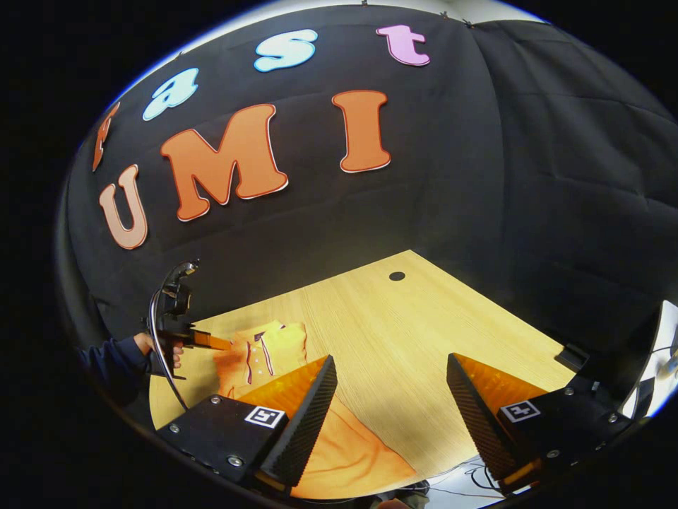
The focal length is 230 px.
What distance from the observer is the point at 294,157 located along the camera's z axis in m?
0.569

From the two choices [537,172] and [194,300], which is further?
[194,300]

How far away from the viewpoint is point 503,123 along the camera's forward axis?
46.7 centimetres

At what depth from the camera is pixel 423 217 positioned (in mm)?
781

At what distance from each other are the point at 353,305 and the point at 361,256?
0.775 ft

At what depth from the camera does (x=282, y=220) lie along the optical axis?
0.651 metres

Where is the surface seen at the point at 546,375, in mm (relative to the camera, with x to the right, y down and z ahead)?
(341, 241, 211)

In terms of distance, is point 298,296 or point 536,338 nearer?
point 536,338

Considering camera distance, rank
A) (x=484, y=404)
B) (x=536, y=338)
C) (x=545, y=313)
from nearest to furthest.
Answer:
(x=484, y=404) < (x=536, y=338) < (x=545, y=313)

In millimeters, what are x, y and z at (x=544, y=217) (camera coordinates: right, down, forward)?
(590, -134, 457)

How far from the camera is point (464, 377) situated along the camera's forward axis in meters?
0.094

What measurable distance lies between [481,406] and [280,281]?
726 mm

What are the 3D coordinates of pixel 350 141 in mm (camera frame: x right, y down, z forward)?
(18, -368, 580)

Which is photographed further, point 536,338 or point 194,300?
point 194,300

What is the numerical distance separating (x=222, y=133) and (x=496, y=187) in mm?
834

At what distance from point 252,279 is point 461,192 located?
0.766 m

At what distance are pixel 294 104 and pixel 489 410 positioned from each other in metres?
0.718

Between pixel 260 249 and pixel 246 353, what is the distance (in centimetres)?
34.6

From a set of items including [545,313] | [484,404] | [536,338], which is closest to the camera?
[484,404]

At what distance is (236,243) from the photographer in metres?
0.645

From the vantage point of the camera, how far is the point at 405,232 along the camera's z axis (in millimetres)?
787

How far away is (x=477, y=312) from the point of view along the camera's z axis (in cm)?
43.6

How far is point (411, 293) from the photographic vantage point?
586mm
